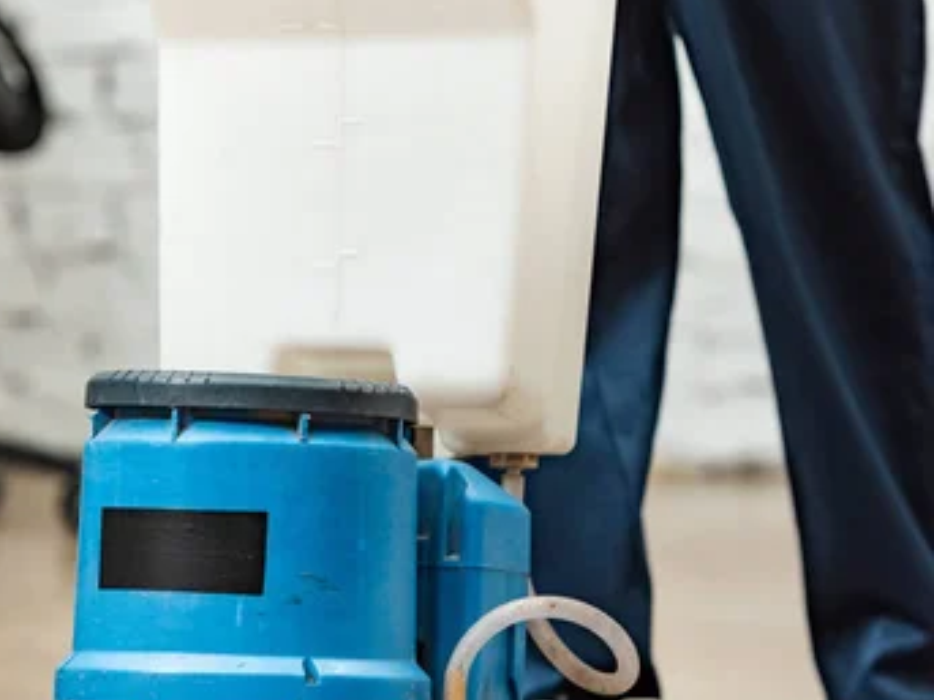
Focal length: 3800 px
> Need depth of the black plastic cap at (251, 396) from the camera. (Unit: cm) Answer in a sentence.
The depth of the black plastic cap at (251, 396) is 235.0 cm.
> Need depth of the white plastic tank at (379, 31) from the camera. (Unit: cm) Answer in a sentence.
The depth of the white plastic tank at (379, 31) is 248.9 cm.
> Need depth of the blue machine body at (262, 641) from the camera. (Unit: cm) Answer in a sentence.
The depth of the blue machine body at (262, 641) is 233.6 cm.
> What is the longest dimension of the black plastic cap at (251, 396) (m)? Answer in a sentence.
Measured end to end, the black plastic cap at (251, 396) is approximately 0.204 m.
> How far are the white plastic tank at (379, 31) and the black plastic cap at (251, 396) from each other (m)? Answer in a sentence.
The estimated distance from the black plastic cap at (251, 396) to the white plastic tank at (379, 31) is 0.282 m.
